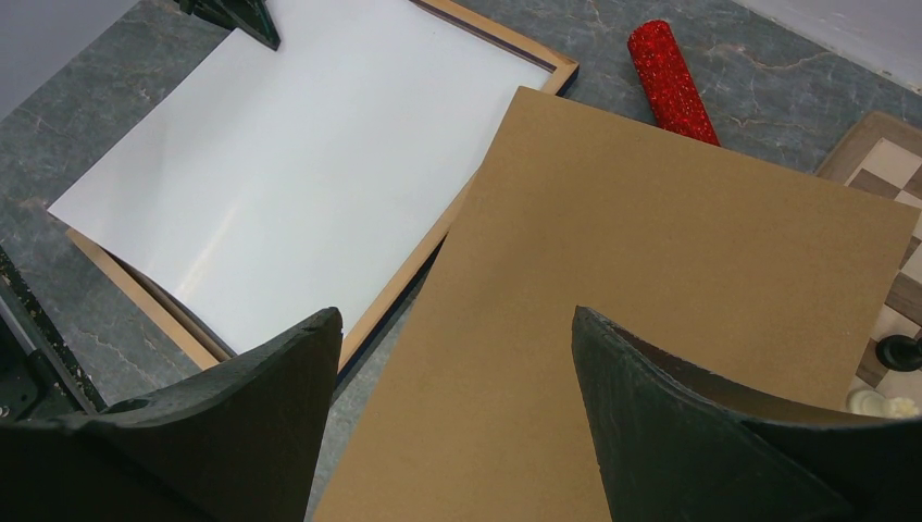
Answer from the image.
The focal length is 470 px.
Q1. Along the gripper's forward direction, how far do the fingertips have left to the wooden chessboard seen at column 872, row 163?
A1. 214 mm.

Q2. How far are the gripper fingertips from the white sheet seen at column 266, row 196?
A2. 392 mm.

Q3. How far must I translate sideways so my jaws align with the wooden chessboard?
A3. Right: 330 mm.

